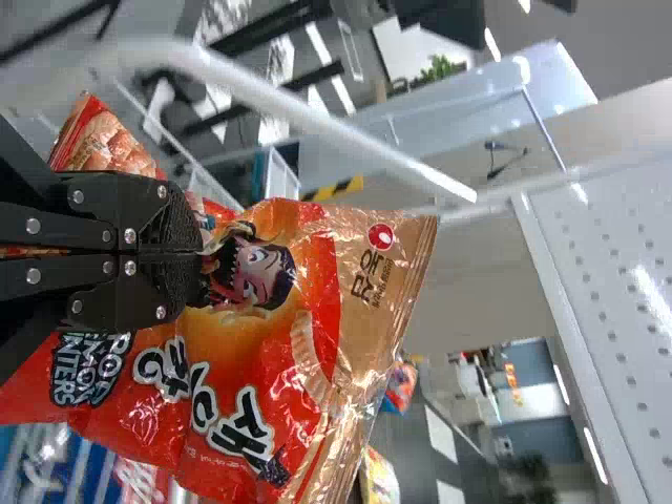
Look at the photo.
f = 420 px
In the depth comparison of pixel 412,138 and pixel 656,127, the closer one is pixel 656,127.
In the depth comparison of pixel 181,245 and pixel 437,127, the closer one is pixel 181,245.
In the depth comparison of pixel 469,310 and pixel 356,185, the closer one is pixel 469,310.
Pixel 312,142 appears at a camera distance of 233 centimeters.
